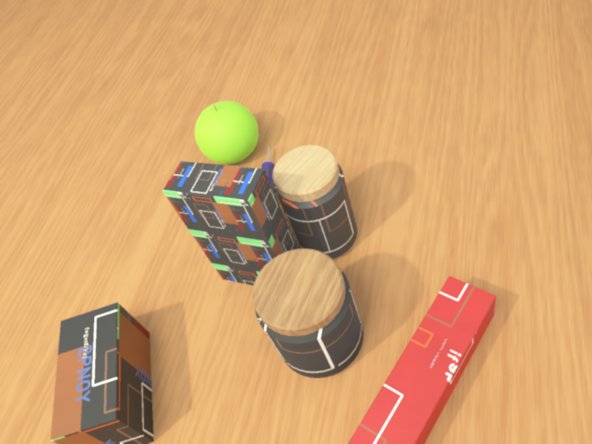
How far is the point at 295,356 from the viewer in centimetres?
46.8

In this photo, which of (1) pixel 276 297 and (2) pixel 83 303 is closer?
(1) pixel 276 297

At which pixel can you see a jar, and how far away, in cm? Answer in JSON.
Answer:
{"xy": [315, 200], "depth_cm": 51.0}

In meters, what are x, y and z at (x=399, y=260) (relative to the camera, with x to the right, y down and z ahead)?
(0.112, 0.041, 0.567)

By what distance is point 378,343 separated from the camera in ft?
1.69

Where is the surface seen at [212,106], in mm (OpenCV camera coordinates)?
(-108, -149, 685)

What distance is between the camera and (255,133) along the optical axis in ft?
2.27

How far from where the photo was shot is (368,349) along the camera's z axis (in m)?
0.52

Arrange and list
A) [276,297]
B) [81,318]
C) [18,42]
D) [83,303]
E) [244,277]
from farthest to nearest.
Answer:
1. [18,42]
2. [83,303]
3. [244,277]
4. [81,318]
5. [276,297]

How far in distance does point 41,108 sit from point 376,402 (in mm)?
794

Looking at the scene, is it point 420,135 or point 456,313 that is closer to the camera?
point 456,313

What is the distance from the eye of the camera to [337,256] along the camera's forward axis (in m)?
0.58

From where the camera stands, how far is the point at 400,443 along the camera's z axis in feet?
1.38

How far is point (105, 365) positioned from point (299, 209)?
0.23 meters

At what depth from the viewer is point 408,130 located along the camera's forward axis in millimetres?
680

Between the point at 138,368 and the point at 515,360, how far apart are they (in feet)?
1.19

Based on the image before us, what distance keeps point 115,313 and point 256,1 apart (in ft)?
2.22

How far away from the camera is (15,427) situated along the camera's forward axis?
0.56 meters
